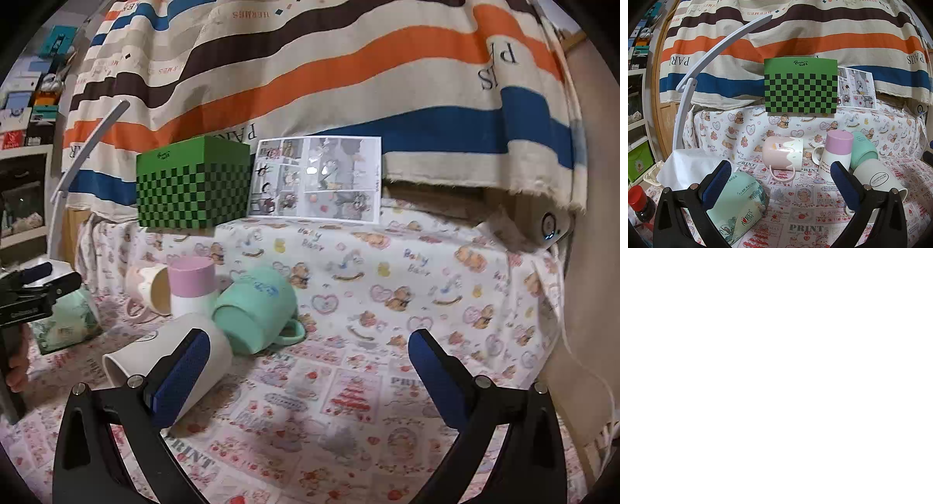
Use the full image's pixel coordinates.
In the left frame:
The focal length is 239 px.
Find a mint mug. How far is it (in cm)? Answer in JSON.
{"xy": [256, 306], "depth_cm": 25.1}
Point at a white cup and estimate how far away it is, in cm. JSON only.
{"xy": [143, 353], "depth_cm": 14.3}
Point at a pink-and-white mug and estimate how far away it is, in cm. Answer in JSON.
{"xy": [149, 288], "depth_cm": 30.0}
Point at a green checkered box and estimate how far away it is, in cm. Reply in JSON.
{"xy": [194, 181], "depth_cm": 29.1}
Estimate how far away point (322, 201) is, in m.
0.379
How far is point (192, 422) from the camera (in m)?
0.161
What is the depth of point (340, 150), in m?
0.378
